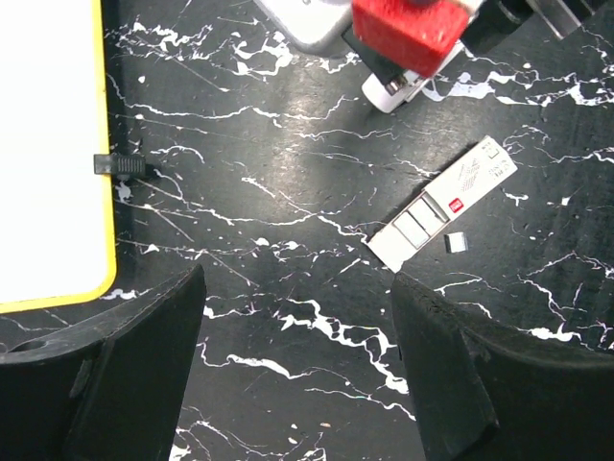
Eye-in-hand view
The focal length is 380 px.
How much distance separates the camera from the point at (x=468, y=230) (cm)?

About 26.9 centimeters from the camera.

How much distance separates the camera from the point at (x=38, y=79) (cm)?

About 22.7 centimeters from the camera.

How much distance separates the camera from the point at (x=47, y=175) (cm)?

About 23.1 centimeters from the camera.

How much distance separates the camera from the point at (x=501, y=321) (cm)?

About 27.3 centimeters from the camera.

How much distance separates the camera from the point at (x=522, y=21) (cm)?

About 10.6 centimeters from the camera.

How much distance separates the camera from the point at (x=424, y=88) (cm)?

About 26.3 centimeters from the camera.

